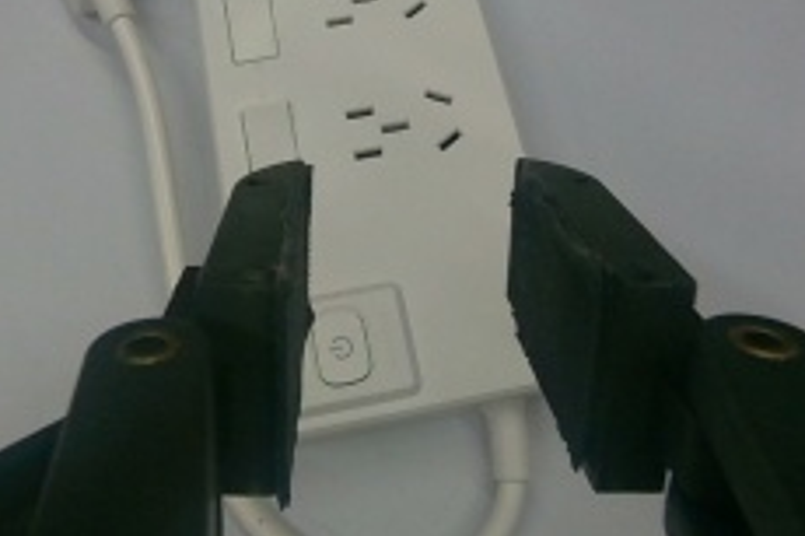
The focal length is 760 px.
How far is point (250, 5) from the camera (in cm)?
23.2
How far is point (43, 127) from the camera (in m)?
0.247
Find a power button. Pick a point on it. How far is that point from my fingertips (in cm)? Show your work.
Where the fingertips would meet: at (405, 222), depth ≈ 11.2 cm
Power button: at (337, 338), depth ≈ 19.3 cm
Ahead = object depth - fingertip depth = 19.3 - 11.2 = 8.1 cm
Right of the fingertips ≈ -1.1 cm
Down from the fingertips ≈ 3.4 cm
Distance = √(ahead² + right² + down²) = √(8.1² + (-1.1)² + 3.4²) = 8.9 cm
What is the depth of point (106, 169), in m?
0.241
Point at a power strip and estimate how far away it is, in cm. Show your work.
Pixel: (355, 75)
Opposite edges: (216, 125), (499, 77)
Apparent size = √((499 - 216)² + (125 - 77)²) = 287 px
Physical size ≈ 8.3 cm
Depth = focal length × physical size / apparent size = 760 × 8.3 / 287 = 22.0 cm
